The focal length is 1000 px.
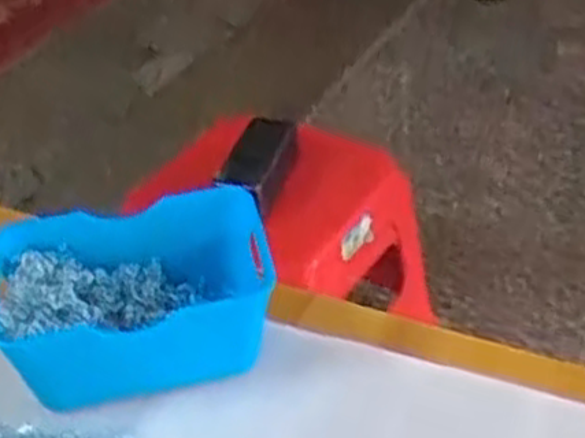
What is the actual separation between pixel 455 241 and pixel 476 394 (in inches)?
35.81

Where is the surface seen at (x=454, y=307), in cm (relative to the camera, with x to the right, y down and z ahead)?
(21.6, 11.8, 132.8)

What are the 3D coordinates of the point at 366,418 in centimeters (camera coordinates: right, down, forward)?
(4.0, 10.7, 53.4)

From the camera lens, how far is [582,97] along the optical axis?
1.63 m

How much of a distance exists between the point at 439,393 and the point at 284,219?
1.981 feet

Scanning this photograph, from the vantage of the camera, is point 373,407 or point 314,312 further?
point 314,312

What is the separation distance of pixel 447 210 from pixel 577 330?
0.870ft

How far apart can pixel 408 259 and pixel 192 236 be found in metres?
0.62

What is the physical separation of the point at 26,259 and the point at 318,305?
0.563ft

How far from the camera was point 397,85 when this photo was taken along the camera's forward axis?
1.99 m

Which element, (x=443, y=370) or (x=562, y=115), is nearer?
(x=443, y=370)

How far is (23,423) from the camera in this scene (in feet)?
1.76

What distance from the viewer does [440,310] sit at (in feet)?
4.31

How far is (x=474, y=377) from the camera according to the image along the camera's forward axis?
0.53 m

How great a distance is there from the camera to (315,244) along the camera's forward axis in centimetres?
114.4

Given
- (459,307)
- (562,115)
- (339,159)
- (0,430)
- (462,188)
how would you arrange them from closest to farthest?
1. (0,430)
2. (339,159)
3. (459,307)
4. (462,188)
5. (562,115)

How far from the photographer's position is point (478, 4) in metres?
2.01

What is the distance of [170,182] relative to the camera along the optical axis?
3.928 feet

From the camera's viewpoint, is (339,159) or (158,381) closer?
(158,381)

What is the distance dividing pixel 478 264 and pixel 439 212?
9.3cm

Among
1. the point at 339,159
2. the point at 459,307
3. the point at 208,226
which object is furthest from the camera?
the point at 459,307

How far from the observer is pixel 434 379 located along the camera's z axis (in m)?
0.54

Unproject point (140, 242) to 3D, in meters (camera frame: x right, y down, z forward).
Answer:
(-0.090, 0.014, 0.596)
